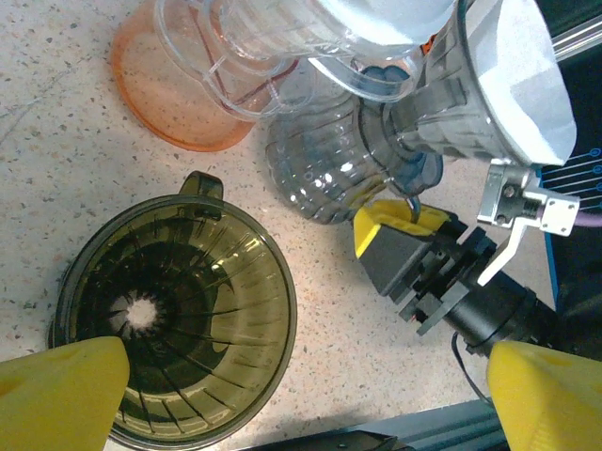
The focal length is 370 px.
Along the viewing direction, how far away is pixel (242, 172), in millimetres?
About 283 millimetres
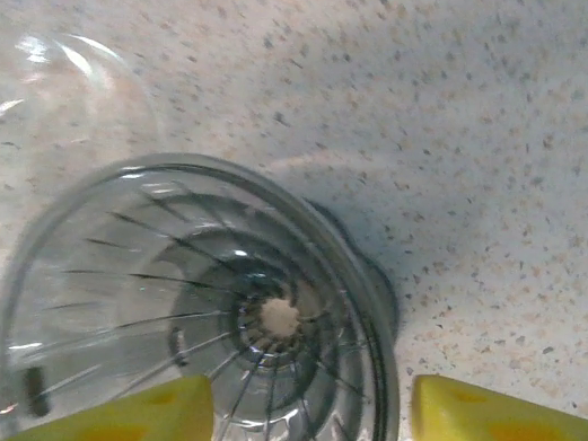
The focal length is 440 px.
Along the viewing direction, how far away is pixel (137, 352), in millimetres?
About 150 millimetres
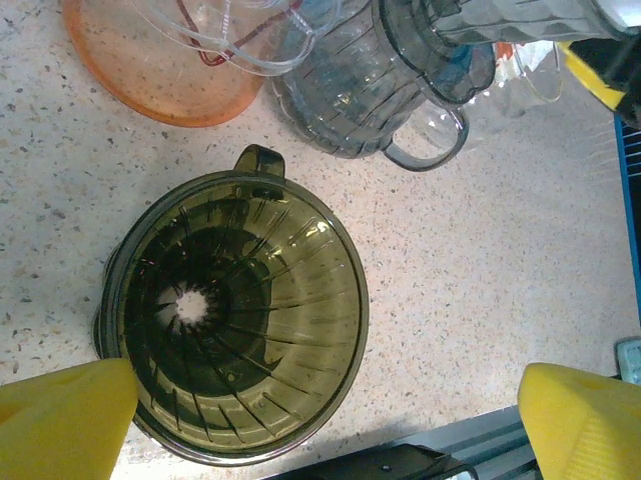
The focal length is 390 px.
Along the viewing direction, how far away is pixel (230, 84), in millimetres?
About 234 millimetres
